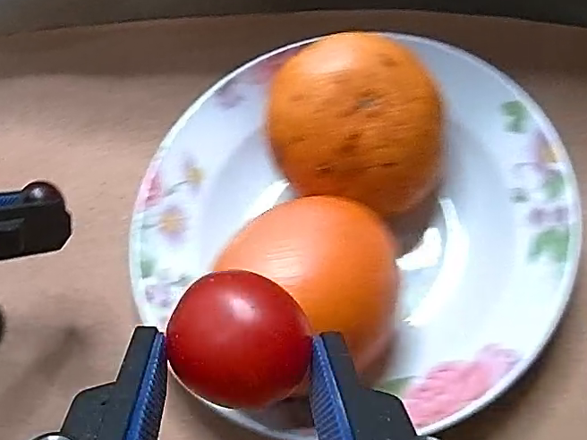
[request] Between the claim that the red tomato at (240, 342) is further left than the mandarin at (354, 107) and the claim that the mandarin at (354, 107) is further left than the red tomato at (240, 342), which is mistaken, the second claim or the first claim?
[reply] the second claim
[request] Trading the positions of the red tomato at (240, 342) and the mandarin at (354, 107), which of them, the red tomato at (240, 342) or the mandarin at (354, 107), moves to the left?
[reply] the mandarin
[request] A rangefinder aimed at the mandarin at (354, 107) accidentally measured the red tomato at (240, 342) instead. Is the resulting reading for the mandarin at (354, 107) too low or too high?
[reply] too low
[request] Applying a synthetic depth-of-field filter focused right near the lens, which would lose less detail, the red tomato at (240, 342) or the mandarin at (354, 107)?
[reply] the red tomato
